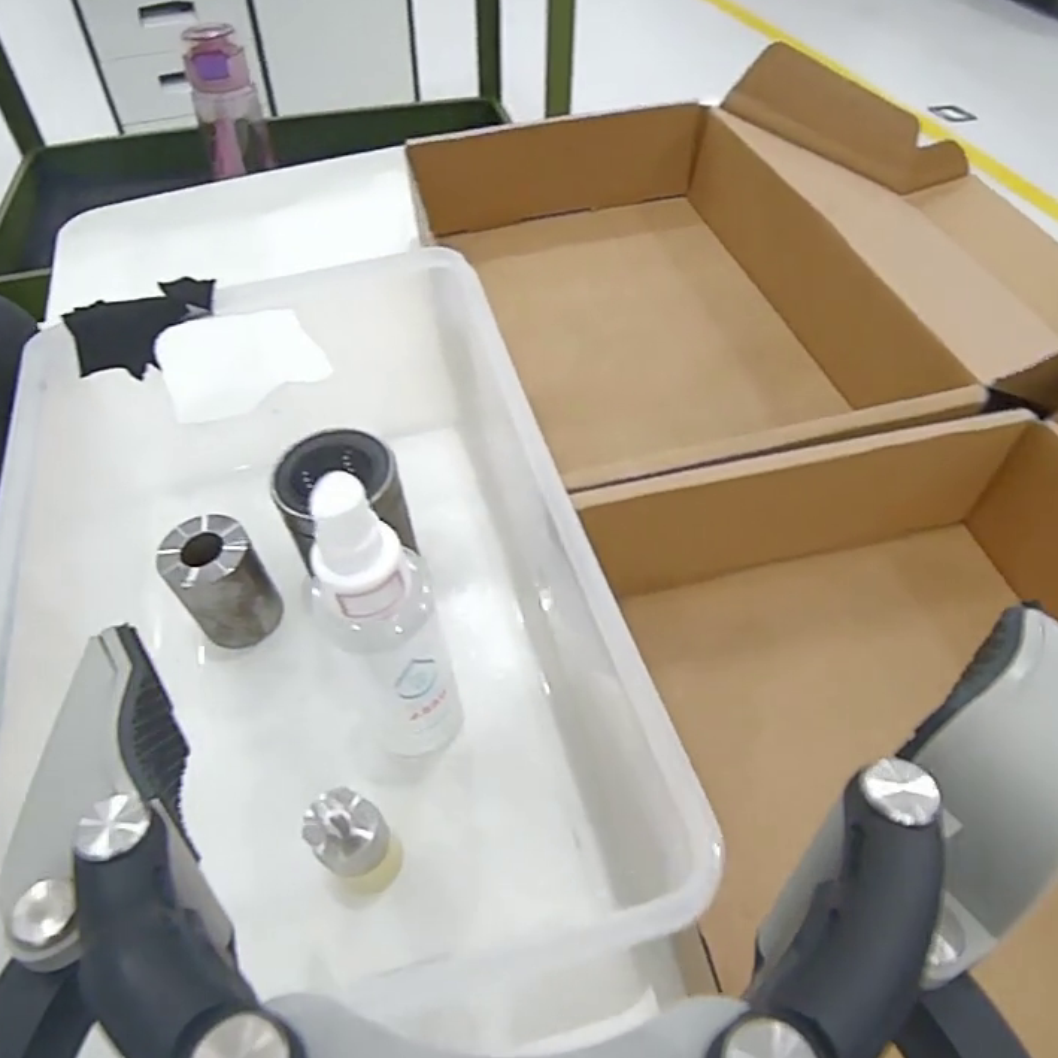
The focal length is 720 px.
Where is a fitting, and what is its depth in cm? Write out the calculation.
Pixel: (348, 839)
Endpoints: (324, 868), (380, 812)
Size in the image = √((380 - 324)² + (868 - 812)²) = 79 px
Physical size ≈ 2.6 cm
Distance from the camera = focal length × physical size / size in the image = 720 × 2.6 / 79 = 23.7 cm
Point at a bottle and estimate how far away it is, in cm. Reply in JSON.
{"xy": [393, 637], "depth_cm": 22.4}
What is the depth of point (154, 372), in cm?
33.3
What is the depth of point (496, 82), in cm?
102.2
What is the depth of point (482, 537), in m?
0.361
